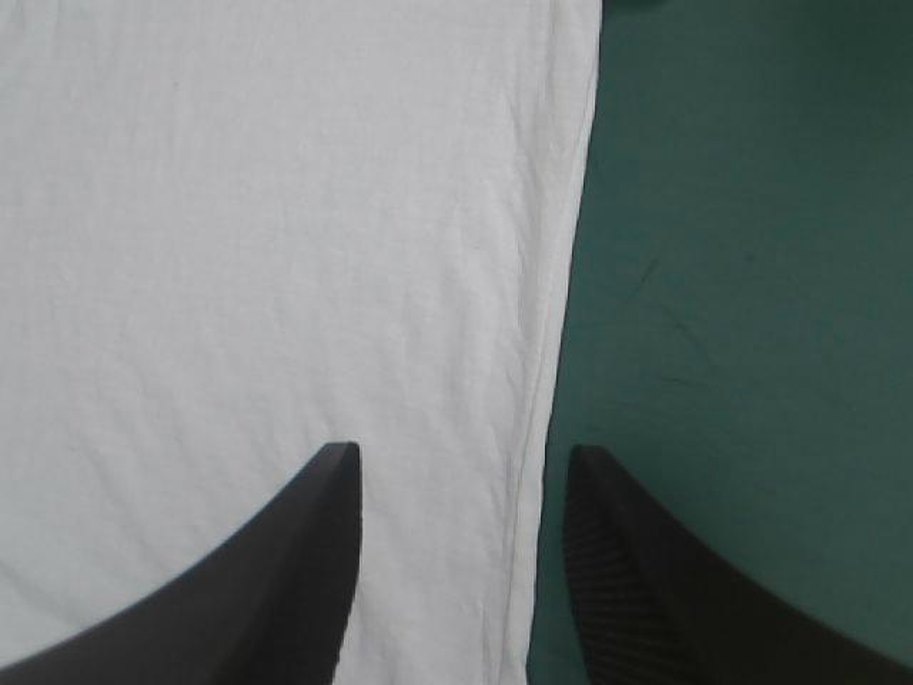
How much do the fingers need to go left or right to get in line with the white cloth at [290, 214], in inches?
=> The side-to-side move that centers the gripper on the white cloth is 3.1in to the left.
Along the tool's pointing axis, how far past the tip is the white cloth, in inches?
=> Along where the gripper points, the separation between its tips and the white cloth is 8.5in.
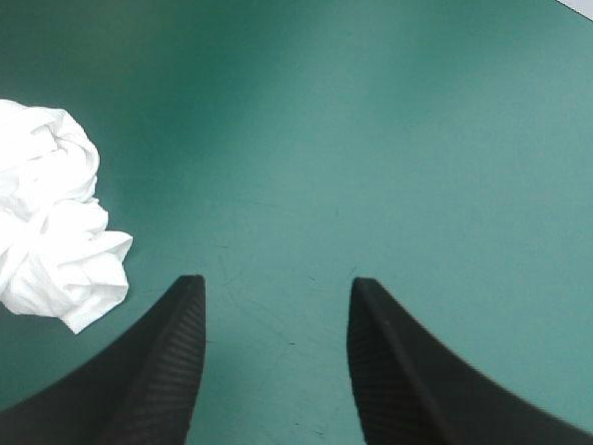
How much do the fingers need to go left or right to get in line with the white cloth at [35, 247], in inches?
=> The side-to-side move that centers the gripper on the white cloth at [35, 247] is 7.5in to the left.
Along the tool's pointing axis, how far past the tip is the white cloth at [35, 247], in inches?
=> Along where the gripper points, the separation between its tips and the white cloth at [35, 247] is 9.8in.
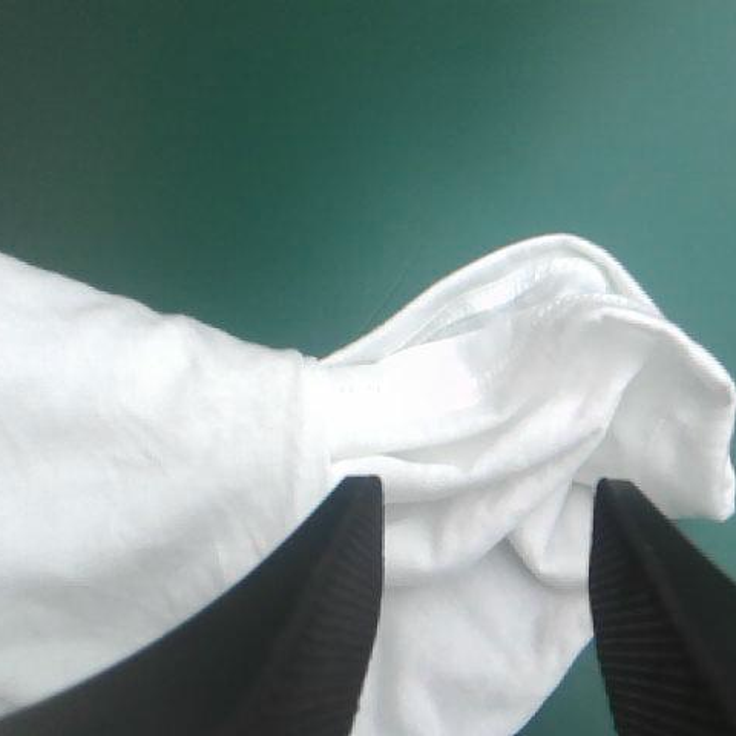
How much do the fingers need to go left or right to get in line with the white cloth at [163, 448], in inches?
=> The side-to-side move that centers the gripper on the white cloth is 3.5in to the left.
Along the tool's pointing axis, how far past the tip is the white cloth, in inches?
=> Along where the gripper points, the separation between its tips and the white cloth is 3.3in.
